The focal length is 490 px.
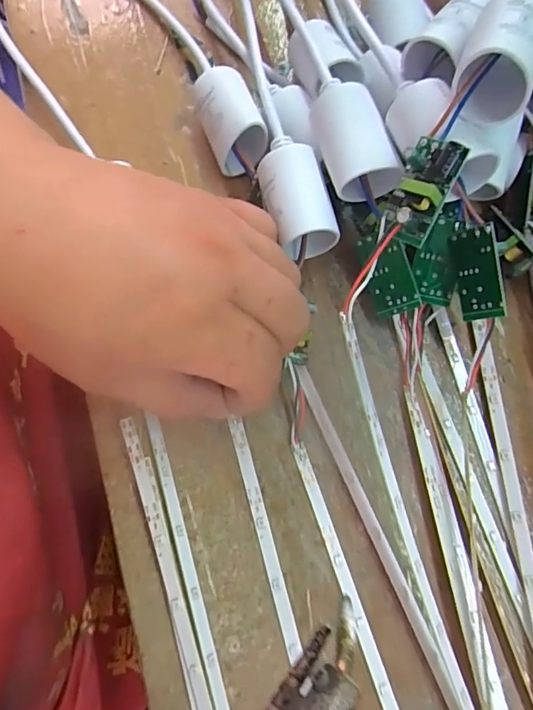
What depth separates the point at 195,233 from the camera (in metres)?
0.15

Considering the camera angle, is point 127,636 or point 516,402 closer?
point 516,402

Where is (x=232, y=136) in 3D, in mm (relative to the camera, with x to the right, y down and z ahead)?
(-16, -103, 234)

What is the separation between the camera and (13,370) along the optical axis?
27.4 centimetres

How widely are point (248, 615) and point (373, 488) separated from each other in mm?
75

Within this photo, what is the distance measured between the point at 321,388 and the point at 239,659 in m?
0.12

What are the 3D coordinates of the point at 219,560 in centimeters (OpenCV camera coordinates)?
(-2.0, 8.7, 20.9)

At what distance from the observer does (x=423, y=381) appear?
22.6 cm

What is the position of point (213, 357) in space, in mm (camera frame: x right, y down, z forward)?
(-17, 1, 159)

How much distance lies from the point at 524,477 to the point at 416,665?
9.1 centimetres

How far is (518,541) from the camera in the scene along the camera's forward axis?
20.9 centimetres

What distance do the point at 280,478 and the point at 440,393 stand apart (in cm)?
8.3

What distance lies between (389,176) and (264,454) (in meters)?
0.13

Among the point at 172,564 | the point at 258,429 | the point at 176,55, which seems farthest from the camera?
the point at 176,55

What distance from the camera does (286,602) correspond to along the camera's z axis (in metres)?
0.20

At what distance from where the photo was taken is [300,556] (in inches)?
8.30

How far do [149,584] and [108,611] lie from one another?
0.374 feet

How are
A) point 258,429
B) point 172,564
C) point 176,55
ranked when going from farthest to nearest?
point 176,55, point 258,429, point 172,564

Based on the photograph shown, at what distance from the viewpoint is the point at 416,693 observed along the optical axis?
0.652 ft

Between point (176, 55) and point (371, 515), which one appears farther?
point (176, 55)

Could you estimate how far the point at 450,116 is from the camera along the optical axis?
0.18 m

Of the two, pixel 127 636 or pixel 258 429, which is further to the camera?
pixel 127 636

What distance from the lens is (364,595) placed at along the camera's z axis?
207 millimetres
